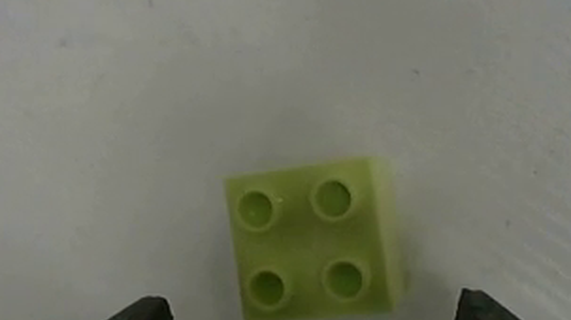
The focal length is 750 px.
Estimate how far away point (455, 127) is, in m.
0.16
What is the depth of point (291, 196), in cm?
14.9
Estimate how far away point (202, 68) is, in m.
0.17
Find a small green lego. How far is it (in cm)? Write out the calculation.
Location: (311, 228)
Endpoints: (305, 165), (326, 314)
Apparent size = sqrt((326 - 305)^2 + (314 - 165)^2) = 150 px
Real size: about 3.0 cm
Depth = focal length * real size / apparent size = 750 * 3.0 / 150 = 15.0 cm
